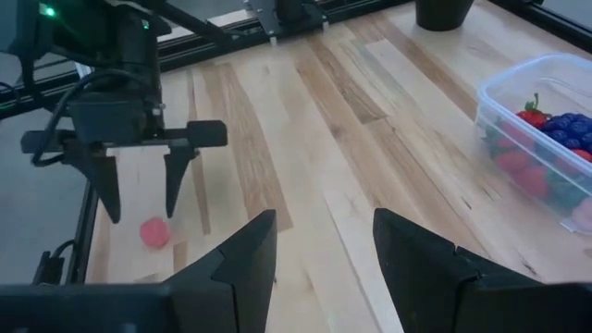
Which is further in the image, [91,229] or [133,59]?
[91,229]

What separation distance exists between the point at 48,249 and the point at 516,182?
1.755 feet

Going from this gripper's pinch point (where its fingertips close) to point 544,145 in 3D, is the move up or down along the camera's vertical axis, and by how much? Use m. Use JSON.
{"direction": "up", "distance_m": 0.038}

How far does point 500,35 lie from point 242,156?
1.553 ft

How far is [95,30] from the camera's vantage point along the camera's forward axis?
0.829ft

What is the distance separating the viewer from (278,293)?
0.28 meters

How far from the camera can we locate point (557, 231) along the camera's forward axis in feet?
0.94

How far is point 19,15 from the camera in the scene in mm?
205

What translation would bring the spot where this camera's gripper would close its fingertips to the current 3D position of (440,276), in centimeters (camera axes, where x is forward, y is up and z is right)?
(-4.5, -0.5, 2.0)

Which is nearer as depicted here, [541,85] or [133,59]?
[133,59]

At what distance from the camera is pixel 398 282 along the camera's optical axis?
85 mm

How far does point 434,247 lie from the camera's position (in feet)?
0.24

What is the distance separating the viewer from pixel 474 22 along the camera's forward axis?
1.756ft

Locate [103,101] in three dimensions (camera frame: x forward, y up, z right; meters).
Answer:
(0.240, 0.054, -0.157)

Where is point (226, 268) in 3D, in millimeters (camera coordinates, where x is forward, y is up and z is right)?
(63, -21, -15)

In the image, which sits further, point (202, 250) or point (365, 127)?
point (365, 127)

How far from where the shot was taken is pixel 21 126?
0.52m

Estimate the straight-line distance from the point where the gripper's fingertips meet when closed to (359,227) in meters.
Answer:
0.22

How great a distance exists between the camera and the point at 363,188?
0.35 metres

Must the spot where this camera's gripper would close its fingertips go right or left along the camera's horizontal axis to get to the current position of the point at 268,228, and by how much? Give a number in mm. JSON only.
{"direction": "left", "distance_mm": 19}

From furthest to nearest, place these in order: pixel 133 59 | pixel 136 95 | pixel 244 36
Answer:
pixel 244 36 → pixel 133 59 → pixel 136 95

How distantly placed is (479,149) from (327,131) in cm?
18.7

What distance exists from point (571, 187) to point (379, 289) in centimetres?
18.7

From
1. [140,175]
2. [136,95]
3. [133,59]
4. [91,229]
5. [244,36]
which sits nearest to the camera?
[136,95]

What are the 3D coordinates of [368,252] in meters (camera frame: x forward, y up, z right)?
(0.298, -0.084, 0.071)

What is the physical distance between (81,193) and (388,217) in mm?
441

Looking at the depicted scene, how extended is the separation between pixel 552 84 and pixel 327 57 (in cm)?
31.9
